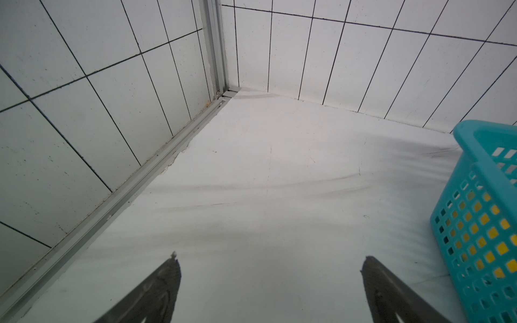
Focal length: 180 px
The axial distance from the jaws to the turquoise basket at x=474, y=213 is 5.5 cm.
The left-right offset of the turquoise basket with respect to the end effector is 17.7 cm right.
